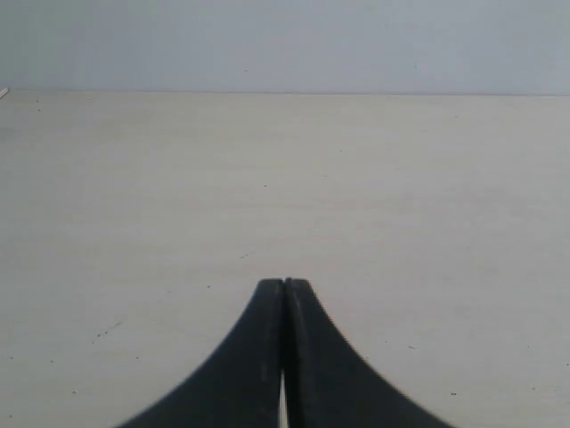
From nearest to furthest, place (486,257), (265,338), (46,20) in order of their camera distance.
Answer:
(265,338) → (486,257) → (46,20)

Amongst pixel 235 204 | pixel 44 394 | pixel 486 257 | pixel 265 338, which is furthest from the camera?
pixel 235 204

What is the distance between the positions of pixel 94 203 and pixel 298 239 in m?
0.209

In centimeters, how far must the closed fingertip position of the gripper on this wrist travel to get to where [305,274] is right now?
24.8

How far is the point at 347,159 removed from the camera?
1.692ft

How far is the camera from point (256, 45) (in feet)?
2.100

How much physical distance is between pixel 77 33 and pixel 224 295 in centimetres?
48.1

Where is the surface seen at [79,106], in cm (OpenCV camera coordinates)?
(-28.7, -12.3, 62.4)

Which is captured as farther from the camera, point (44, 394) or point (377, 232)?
point (377, 232)

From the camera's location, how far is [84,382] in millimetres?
288

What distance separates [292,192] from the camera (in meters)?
0.460

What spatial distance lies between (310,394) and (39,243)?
0.394 meters

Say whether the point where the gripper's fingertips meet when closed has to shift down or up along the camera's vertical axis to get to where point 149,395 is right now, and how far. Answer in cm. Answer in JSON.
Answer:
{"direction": "down", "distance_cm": 9.6}

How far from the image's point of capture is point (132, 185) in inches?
18.33

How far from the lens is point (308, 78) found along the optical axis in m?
0.675

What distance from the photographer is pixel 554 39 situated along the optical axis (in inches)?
25.70

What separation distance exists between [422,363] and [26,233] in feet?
1.161

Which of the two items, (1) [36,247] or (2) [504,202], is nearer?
(1) [36,247]

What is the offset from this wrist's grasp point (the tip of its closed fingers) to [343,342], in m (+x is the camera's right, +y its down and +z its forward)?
(0.010, -0.003, -0.035)

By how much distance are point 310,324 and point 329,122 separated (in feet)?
1.707

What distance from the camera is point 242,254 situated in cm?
38.4

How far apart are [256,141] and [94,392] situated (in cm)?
34.0

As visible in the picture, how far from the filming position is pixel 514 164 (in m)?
0.507

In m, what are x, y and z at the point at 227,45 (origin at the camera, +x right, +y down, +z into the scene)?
(-0.081, -0.216, 0.639)

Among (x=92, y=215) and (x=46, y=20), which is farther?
(x=46, y=20)

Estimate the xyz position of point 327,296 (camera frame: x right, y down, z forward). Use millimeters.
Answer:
(35, 81, 346)

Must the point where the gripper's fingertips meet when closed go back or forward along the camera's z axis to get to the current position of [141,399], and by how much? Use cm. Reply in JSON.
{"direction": "forward", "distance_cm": 15.9}
